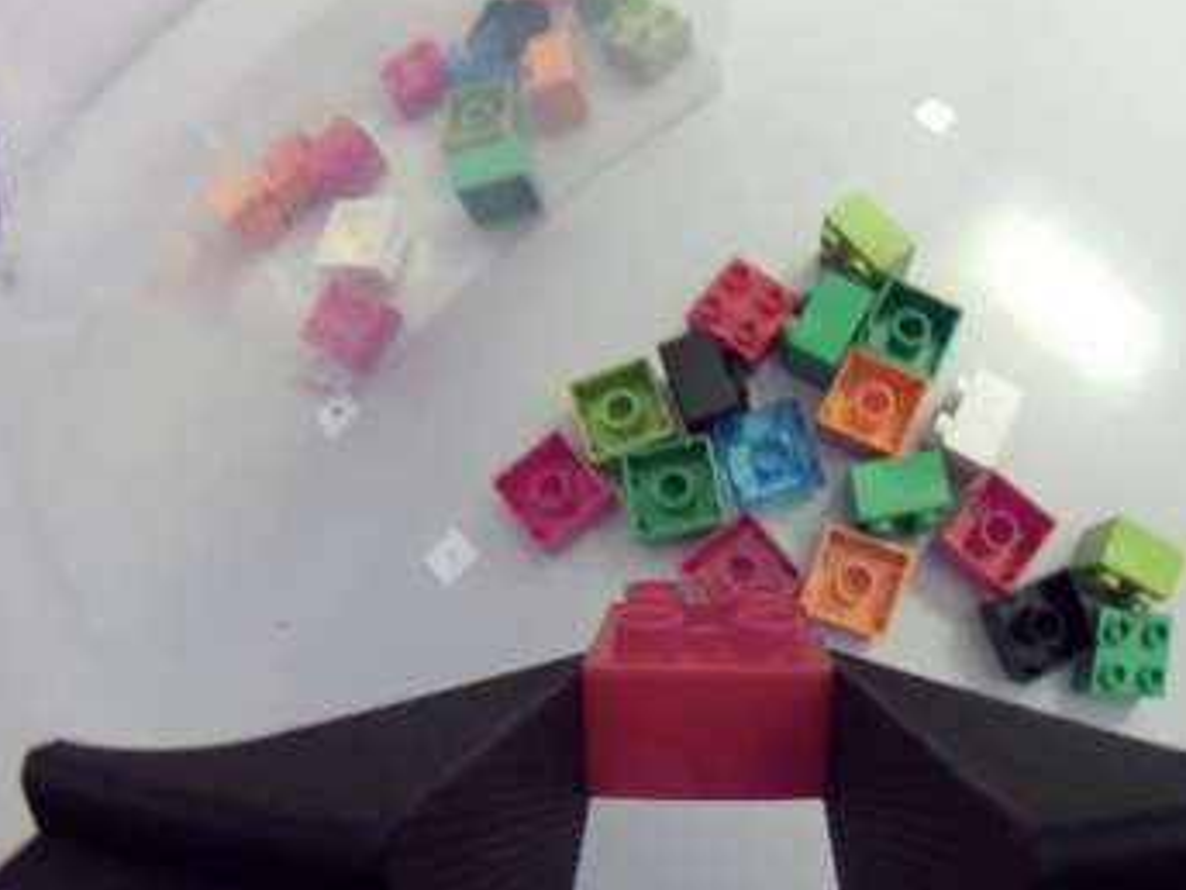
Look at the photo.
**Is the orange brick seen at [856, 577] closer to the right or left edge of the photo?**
right

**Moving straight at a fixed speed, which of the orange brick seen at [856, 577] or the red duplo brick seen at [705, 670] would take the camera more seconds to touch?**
the orange brick

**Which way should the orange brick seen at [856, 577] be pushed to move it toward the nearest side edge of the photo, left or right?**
right

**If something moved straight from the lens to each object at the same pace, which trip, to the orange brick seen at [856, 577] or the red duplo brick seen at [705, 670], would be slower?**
the orange brick

